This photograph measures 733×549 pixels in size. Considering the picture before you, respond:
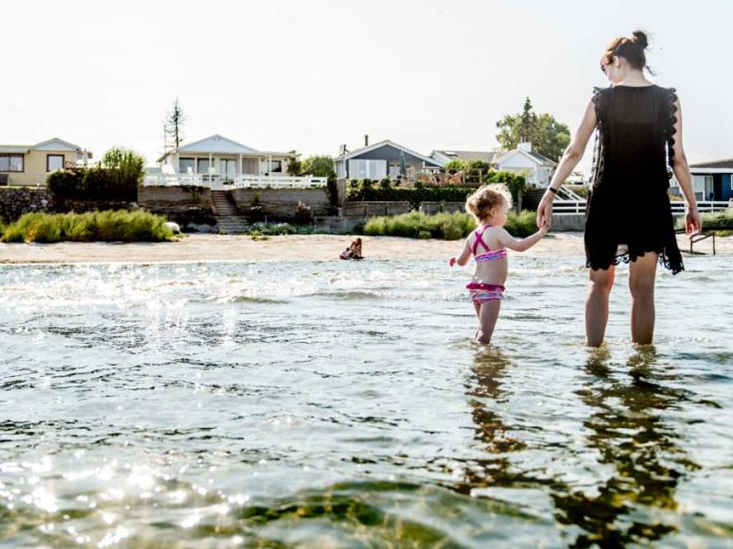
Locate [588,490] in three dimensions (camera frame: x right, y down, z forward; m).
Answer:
(0.78, 0.76, 3.13)

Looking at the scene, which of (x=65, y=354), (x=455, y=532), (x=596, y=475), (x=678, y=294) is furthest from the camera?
(x=678, y=294)

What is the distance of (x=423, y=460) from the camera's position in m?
3.50

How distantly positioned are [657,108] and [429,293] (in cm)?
750

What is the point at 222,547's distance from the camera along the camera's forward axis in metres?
2.61

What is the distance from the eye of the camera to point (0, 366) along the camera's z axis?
19.8 ft

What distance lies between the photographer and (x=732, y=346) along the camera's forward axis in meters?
6.83

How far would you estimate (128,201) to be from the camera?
42.6 metres

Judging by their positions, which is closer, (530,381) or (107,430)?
(107,430)

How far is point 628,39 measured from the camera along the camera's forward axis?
6.31 m

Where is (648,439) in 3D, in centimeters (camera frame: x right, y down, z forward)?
(120, 71, 383)

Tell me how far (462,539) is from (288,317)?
7225mm

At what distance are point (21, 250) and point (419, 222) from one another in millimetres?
17214

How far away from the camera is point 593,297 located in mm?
6482

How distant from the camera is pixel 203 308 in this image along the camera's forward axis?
36.1 ft

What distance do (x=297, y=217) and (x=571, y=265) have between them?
19.9 m

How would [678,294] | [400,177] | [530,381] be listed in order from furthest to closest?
[400,177], [678,294], [530,381]

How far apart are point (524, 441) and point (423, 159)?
65.8 metres

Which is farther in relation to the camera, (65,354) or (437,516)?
(65,354)

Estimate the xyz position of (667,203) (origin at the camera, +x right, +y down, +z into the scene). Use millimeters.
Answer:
(2087, -495, 6259)

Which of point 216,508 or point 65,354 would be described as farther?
point 65,354

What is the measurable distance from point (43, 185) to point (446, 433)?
4984cm

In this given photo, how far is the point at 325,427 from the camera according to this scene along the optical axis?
4.09 metres
